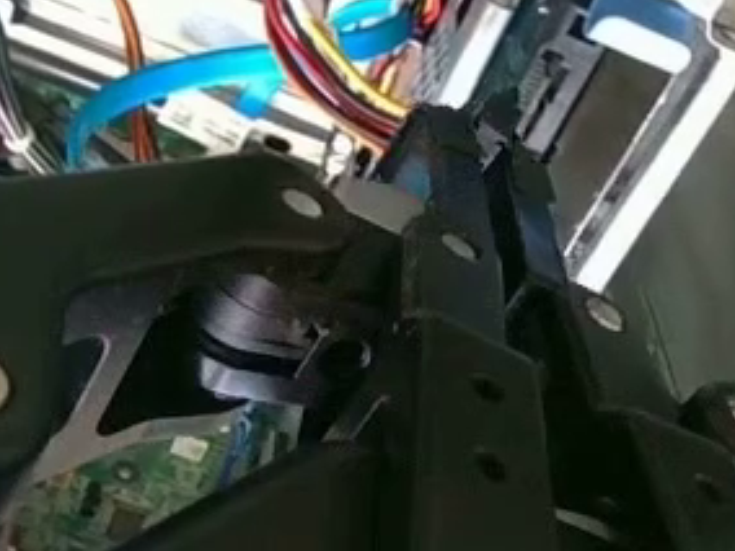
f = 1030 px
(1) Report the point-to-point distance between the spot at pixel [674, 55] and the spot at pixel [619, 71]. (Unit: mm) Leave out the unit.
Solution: 13
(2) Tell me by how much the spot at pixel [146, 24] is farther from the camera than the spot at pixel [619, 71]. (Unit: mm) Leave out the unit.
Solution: 158
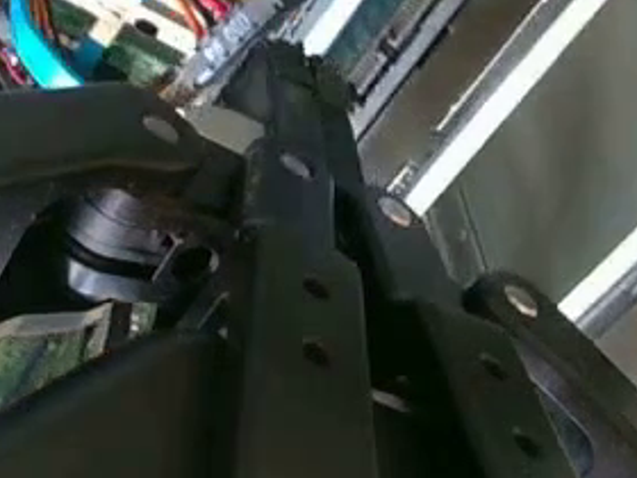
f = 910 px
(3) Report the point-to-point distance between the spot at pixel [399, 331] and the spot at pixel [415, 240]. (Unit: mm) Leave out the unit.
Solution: 21
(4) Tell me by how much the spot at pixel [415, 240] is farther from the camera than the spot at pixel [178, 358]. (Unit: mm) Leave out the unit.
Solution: 41
